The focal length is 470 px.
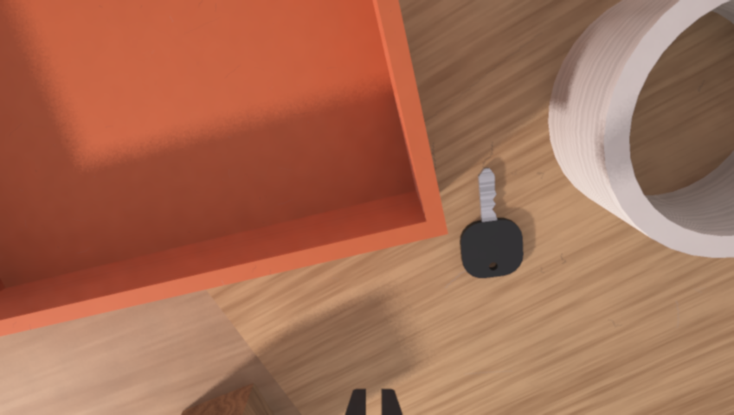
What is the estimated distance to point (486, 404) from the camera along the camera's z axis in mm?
236

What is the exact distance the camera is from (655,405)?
23.5 centimetres

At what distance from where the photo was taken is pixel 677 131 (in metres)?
0.193

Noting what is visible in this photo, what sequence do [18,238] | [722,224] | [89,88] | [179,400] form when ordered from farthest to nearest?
[179,400], [18,238], [89,88], [722,224]

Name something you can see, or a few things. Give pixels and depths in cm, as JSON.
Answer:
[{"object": "tray", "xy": [200, 147], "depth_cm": 19.3}, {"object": "key", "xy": [490, 237], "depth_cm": 20.4}]

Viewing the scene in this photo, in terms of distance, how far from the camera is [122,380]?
0.766 feet

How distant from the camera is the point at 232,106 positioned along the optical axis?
0.188m

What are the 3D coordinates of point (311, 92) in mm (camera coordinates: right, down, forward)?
(-22, -46, 186)

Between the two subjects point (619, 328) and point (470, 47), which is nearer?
point (470, 47)

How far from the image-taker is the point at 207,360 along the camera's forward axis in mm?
229

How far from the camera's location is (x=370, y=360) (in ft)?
0.749

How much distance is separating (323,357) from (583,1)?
19.1 cm

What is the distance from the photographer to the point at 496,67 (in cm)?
18.6

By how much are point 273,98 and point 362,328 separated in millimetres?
114

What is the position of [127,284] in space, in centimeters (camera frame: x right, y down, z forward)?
(-9.1, 2.9, 17.7)

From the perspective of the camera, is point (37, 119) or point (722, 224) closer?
point (722, 224)

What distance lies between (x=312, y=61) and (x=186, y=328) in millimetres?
138

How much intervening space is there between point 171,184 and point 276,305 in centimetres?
7.2
